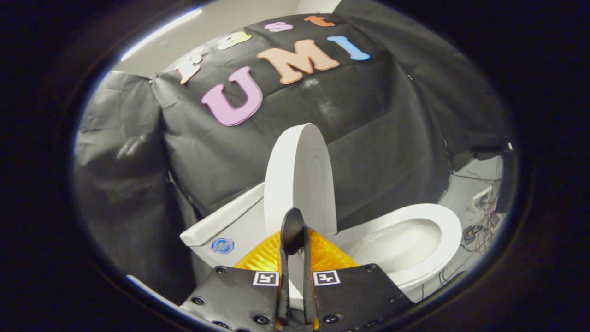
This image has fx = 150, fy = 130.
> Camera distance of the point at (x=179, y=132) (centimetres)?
The camera is 60.8 centimetres from the point at (x=179, y=132).
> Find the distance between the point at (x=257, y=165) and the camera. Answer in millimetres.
It's roughly 653 millimetres from the lens.
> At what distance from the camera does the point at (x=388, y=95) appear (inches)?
It's about 22.6 inches away.
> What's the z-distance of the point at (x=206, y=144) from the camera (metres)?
It's roughly 0.635 metres from the lens.
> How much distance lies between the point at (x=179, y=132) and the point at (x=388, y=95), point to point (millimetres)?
It comes to 1126 millimetres.
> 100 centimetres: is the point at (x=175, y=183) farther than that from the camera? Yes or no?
No.
